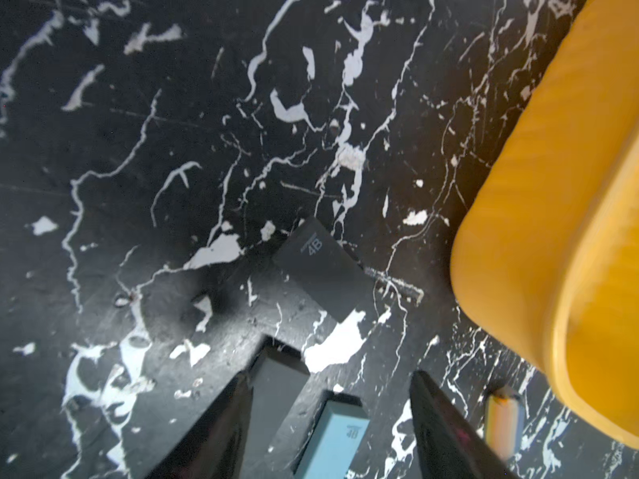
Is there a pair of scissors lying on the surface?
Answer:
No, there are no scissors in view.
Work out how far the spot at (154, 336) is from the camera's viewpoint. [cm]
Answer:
11 cm.
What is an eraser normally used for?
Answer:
It is used to rub out pencil marks.
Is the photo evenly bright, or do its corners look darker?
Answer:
The corners look darker, mainly on the left side.
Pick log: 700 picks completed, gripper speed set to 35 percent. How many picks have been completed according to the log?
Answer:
700 picks
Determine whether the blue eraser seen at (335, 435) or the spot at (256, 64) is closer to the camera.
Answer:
The spot at (256, 64).
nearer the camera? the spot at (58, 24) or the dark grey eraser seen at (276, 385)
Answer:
The spot at (58, 24).
